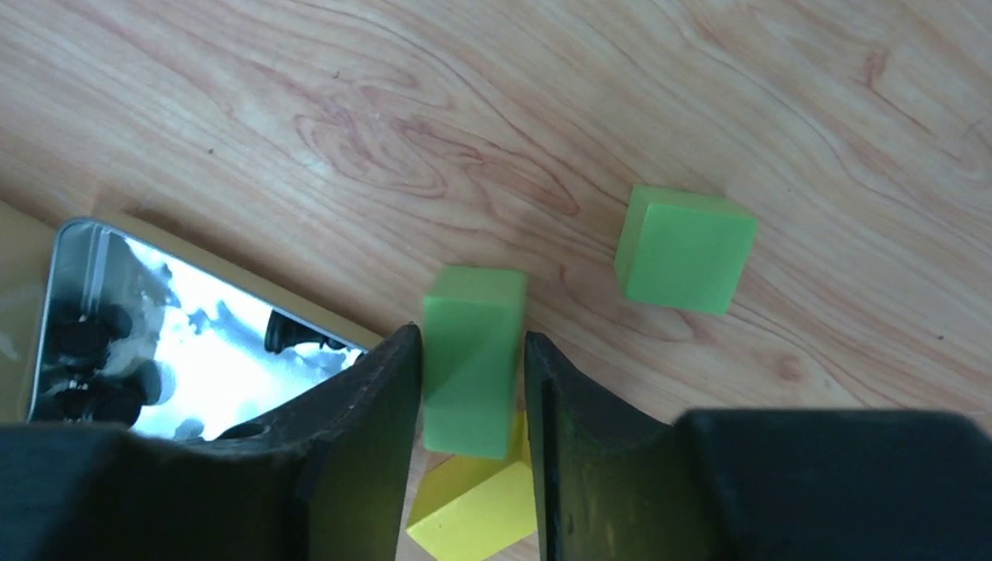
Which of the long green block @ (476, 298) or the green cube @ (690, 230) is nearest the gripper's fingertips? Pretty sure it's the long green block.
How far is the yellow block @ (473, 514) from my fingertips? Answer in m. 0.054 meters in a straight line.
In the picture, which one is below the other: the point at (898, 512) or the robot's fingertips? The point at (898, 512) appears below the robot's fingertips in the picture.
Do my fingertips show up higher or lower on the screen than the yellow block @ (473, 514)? The fingertips are higher in the image.
